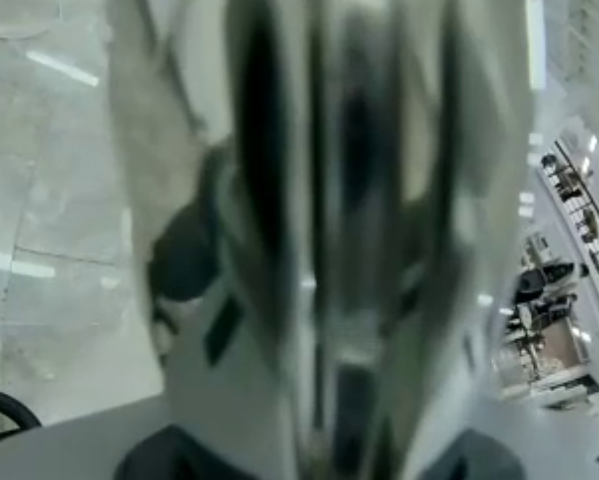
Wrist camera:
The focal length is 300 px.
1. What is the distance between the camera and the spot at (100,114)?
About 90.3 centimetres from the camera.
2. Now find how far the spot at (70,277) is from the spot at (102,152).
The distance is about 43.8 centimetres.
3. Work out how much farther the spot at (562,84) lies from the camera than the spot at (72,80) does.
Just about 202.6 centimetres.
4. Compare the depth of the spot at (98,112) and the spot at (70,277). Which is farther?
The farther one is the spot at (98,112).
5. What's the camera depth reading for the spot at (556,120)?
Maybe 292.1 centimetres.
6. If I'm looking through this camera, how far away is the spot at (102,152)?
It's 86.5 centimetres away.
